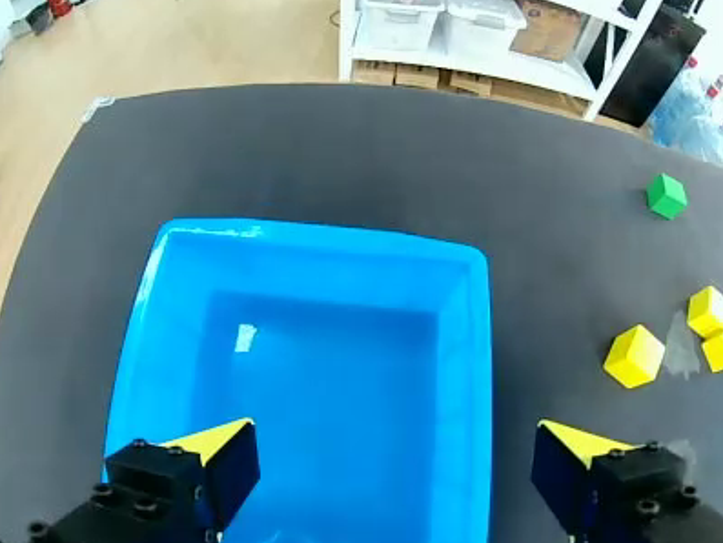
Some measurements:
Which has the lower depth value, the point at <113, 434> or the point at <177, 272>?
Answer: point at <113, 434>
Which has the lower depth value, the point at <437, 518> or the point at <308, 175>?
Answer: point at <437, 518>
Which has the lower depth value, the point at <363, 292> or the point at <239, 46>?
Answer: point at <363, 292>
Say the depth of the point at <184, 427>. Answer in mm. Digits only.
Answer: 201
Compute the norm of the vector from the point at <239, 46> to the point at <113, 434>. Answer in mm. Digits only.
Answer: 1895
